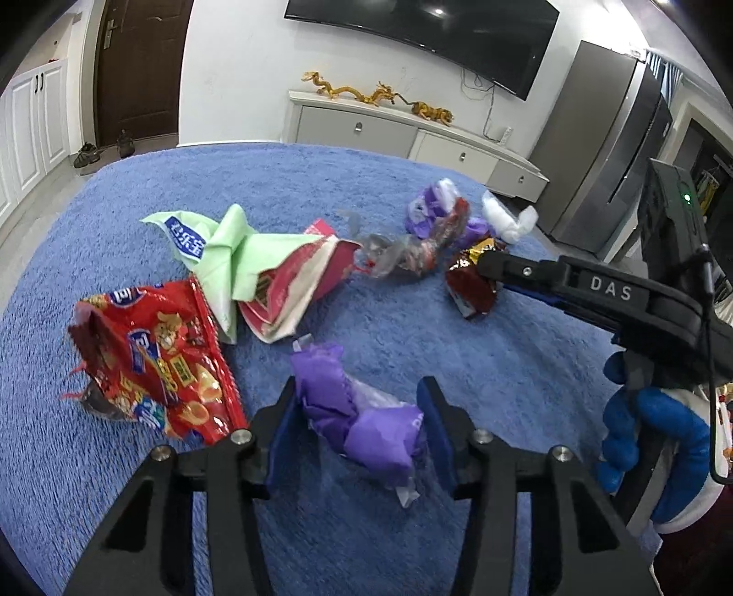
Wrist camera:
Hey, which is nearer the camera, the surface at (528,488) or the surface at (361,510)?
surface at (528,488)
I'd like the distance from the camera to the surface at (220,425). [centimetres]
9.9
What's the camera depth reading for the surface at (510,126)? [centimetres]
149.9
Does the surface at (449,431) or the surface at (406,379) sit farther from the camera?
surface at (406,379)
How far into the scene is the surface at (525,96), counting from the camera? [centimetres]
123.1
